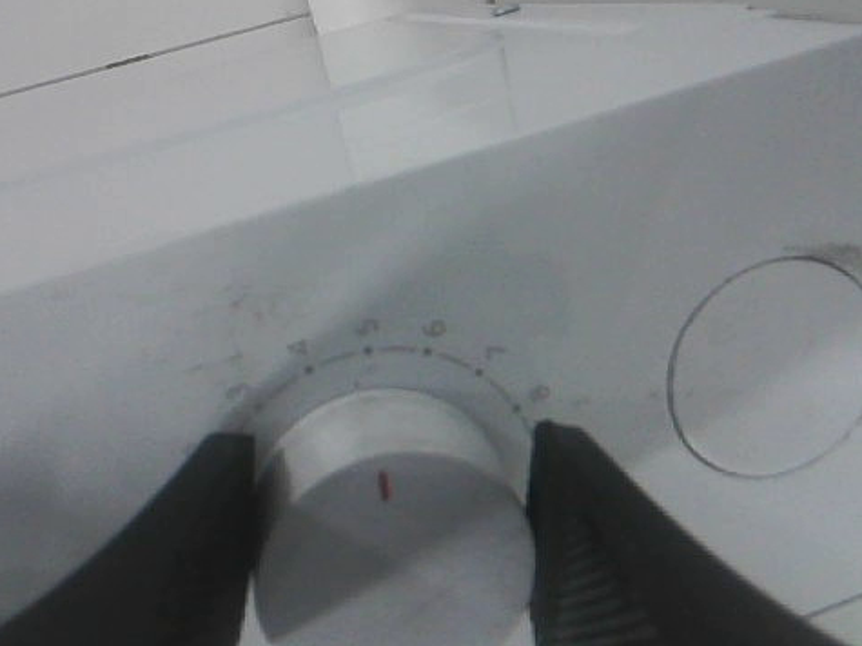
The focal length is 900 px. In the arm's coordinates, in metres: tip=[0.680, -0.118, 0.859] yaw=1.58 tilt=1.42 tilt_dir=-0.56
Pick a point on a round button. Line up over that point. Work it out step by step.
Round button: pixel (773, 369)
Where the gripper would land: (389, 497)
Gap right in the image ≈ -0.003 m
Gap up in the image ≈ -0.011 m, ignoring height (the point only appears above the landing spot because of the viewpoint)
Image right, in the arm's axes = (cos(yaw), sin(yaw)) = (cos(1.58), sin(1.58)) = (-0.009, 1.000)
Image up, in the arm's axes = (-sin(yaw), cos(yaw)) = (-1.000, -0.009)
Move = gap right × image right + gap up × image up = -0.003 × (-0.009, 1.000) + (-0.011) × (-1.000, -0.009) = (0.011, -0.003) m
New position = tip + move = (0.680, -0.118) + (0.011, -0.003) = (0.691, -0.121) m
Length of the move = √(0.011² + (-0.003)²) = 0.011 m
Lined up before the move (within 0.02 m)? 0.011 < 0.02, so yes
